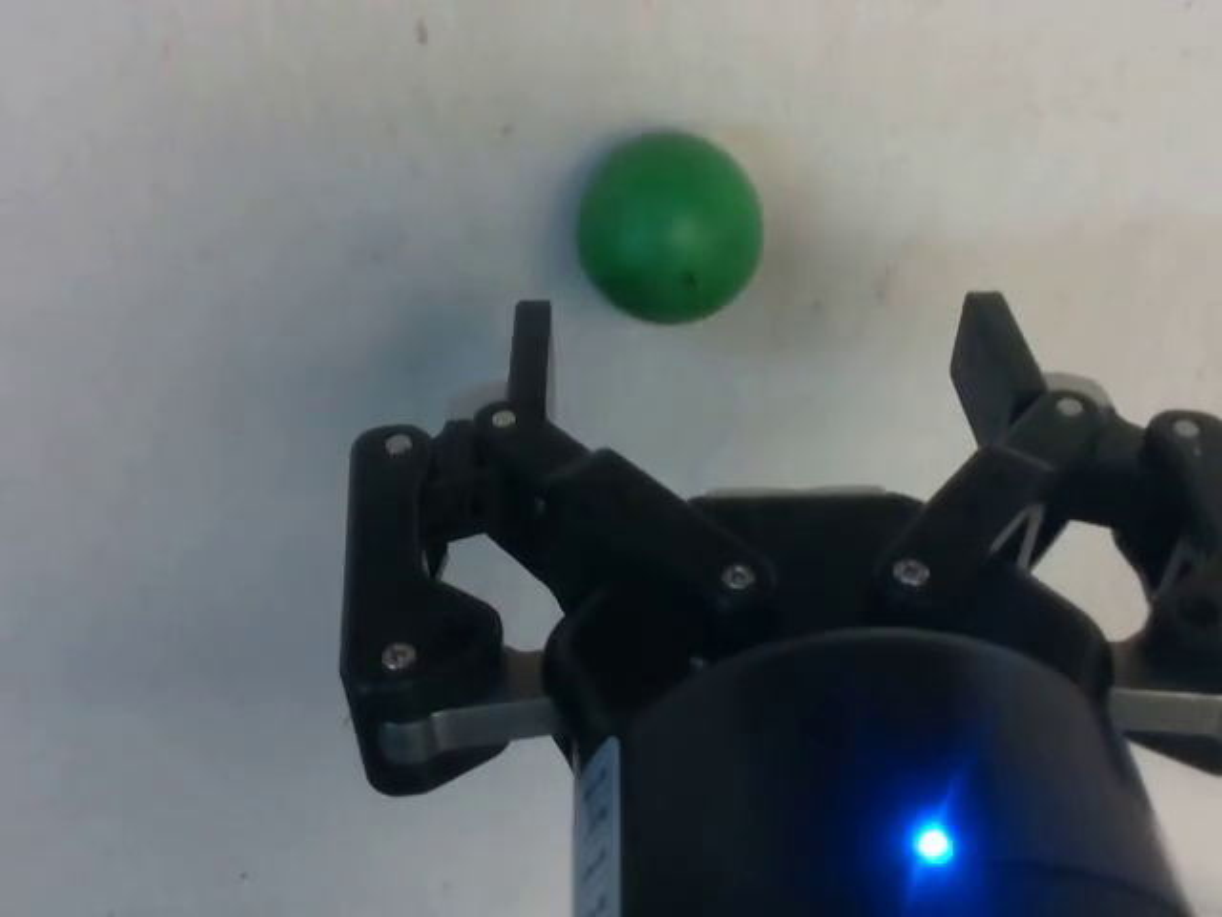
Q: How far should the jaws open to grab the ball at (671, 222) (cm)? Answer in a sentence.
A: The real-world width of the ball at (671, 222) is close to 4cm.
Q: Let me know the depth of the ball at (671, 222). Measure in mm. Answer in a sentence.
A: From the viewpoint of this photo, the ball at (671, 222) is 267mm away.
